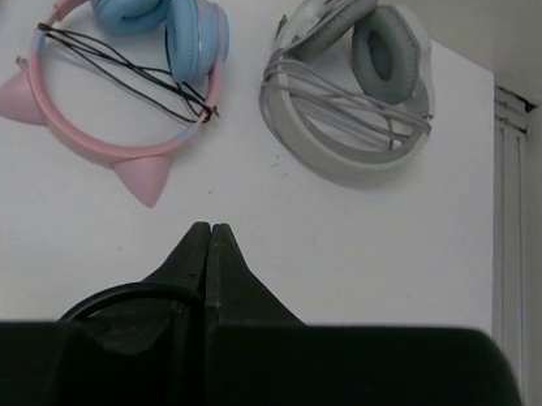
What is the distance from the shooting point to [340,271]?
53.1cm

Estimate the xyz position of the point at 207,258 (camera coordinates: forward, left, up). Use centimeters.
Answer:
(11.2, 1.4, -1.2)

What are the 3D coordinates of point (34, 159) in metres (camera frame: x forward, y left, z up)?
(0.428, 0.206, 0.038)

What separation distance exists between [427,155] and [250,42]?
0.258 meters

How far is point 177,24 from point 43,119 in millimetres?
149

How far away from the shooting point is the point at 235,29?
1.882 feet

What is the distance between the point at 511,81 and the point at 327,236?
426 mm

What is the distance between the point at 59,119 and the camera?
0.423 m

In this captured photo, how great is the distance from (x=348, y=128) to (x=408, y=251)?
15.2 cm

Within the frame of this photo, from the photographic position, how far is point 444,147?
66.1cm

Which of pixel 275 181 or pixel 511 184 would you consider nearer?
pixel 275 181

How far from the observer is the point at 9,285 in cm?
39.0

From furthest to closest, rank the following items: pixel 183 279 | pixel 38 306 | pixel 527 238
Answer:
pixel 527 238, pixel 38 306, pixel 183 279

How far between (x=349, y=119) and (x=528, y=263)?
304 mm

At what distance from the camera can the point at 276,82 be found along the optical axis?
1.687ft

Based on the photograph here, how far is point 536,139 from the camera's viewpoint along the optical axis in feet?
2.531

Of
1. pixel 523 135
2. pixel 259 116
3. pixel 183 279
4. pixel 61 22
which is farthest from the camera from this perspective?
pixel 523 135

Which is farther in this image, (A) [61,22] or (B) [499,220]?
(B) [499,220]

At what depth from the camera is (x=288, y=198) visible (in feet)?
1.743

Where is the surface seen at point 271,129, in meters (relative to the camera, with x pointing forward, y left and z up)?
(0.547, 0.000, 0.079)

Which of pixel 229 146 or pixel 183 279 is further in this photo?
pixel 229 146

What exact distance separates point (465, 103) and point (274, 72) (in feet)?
1.059

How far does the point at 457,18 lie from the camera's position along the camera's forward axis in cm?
67.9
